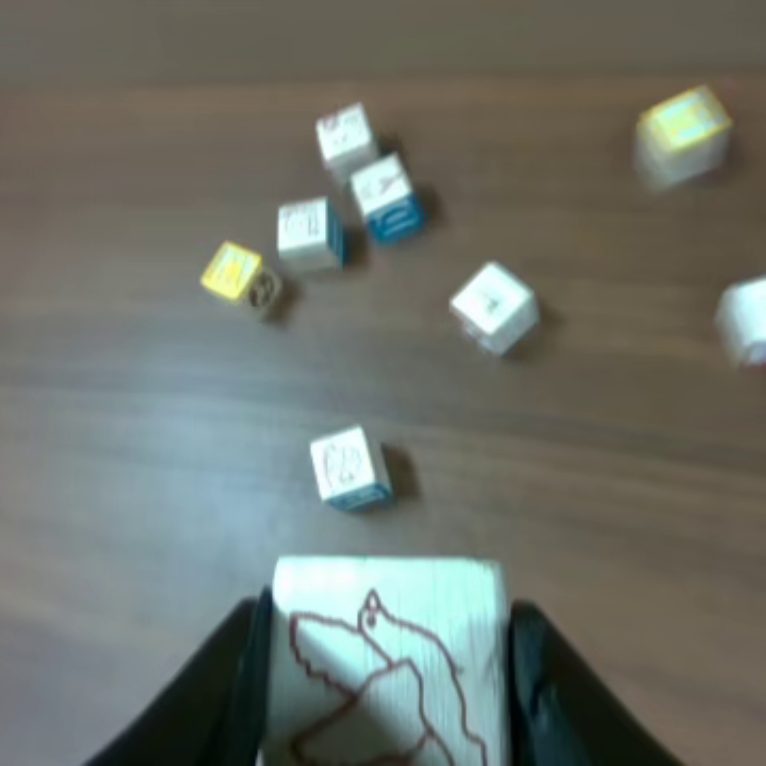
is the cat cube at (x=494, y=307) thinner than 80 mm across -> yes
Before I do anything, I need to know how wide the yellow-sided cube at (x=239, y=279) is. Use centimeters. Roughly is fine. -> 4 cm
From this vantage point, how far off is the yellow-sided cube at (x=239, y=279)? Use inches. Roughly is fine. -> 16 in
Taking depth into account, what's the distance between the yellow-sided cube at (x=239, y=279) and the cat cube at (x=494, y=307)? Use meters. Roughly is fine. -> 0.15 m
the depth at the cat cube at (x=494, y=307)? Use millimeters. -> 345 mm
